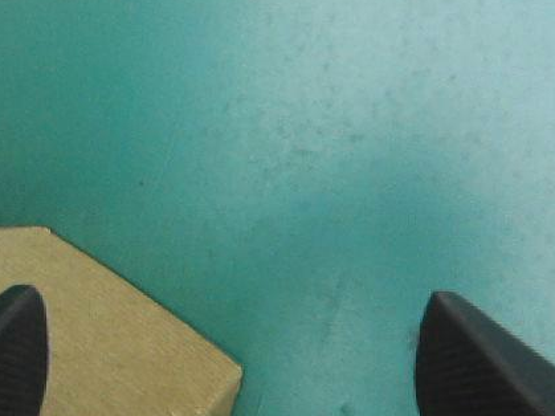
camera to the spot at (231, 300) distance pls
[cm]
Estimated at 25.8 cm.

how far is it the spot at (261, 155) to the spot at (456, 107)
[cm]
7.2 cm or so.

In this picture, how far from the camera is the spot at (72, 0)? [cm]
It's roughly 25.9 cm from the lens.

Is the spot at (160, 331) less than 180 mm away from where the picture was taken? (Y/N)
N

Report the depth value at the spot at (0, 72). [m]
Approximately 0.267 m.

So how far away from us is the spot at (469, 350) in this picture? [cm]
Its depth is about 10.3 cm.

